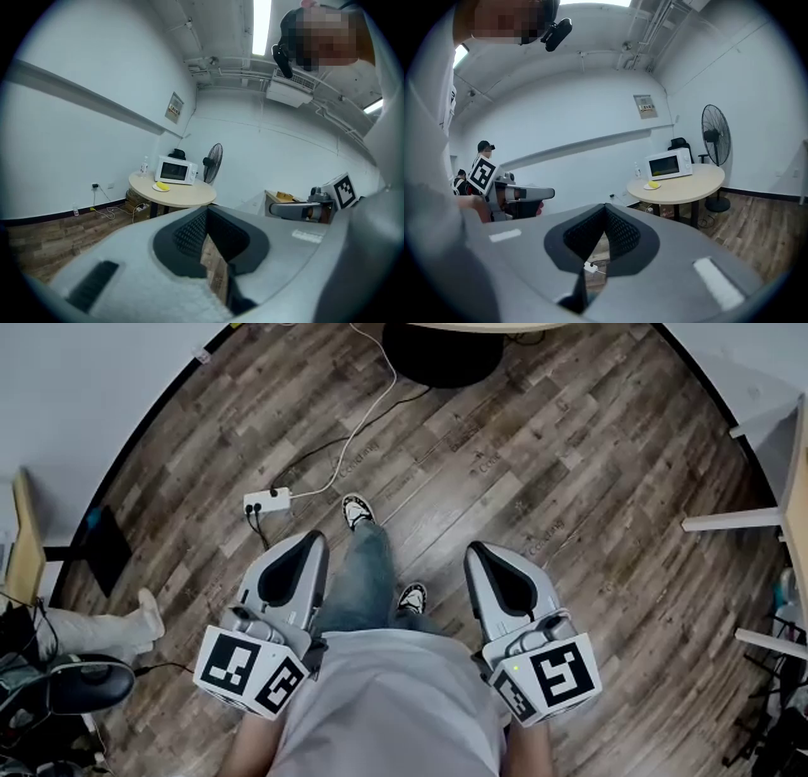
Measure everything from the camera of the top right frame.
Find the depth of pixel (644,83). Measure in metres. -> Approximately 1.784 metres.
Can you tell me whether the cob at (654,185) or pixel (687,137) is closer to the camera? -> The cob at (654,185).
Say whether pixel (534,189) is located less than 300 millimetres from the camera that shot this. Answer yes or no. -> Yes.
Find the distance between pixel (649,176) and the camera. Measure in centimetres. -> Approximately 92.2 centimetres.
